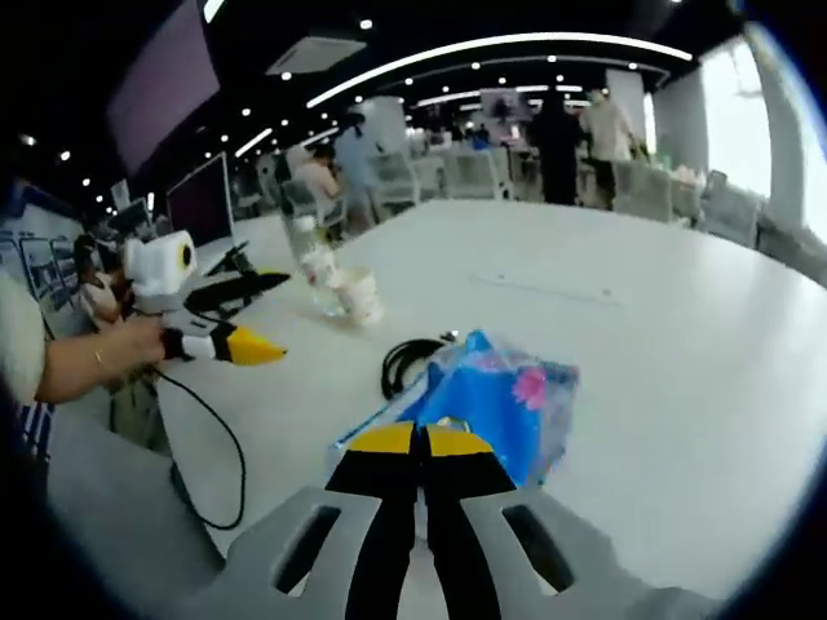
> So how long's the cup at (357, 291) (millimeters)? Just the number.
89
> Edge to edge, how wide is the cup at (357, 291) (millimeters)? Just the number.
57
